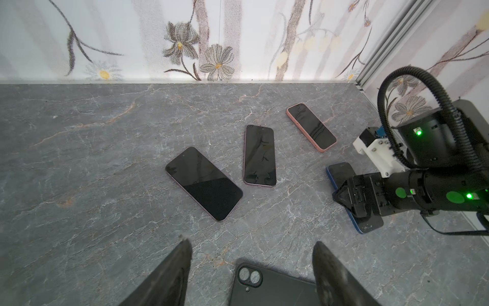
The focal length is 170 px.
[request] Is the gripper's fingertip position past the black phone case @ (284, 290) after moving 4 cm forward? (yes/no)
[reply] No
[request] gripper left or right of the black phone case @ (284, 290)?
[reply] Left
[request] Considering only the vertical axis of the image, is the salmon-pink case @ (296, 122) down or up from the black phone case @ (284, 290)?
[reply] Up
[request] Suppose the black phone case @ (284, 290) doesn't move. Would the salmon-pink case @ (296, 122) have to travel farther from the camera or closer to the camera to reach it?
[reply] Closer
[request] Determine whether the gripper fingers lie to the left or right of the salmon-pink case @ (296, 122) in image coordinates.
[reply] Left
